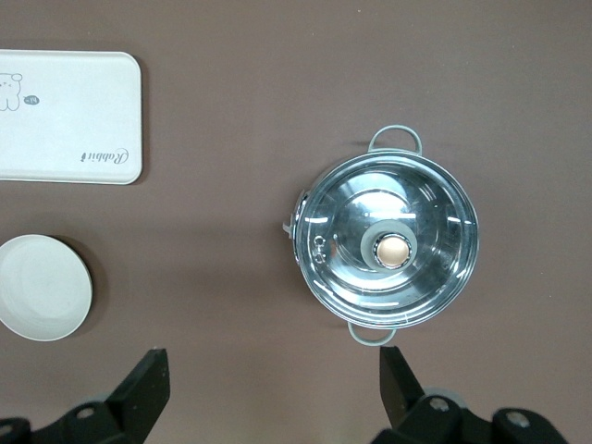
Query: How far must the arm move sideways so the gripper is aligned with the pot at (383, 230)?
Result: Roughly 0.118 metres right.
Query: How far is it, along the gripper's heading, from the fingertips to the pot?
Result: Roughly 0.277 metres.
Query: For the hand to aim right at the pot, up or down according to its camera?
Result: Up, as the camera sees it.
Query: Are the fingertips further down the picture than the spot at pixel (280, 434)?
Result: No.
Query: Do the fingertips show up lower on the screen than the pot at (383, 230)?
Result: Yes.
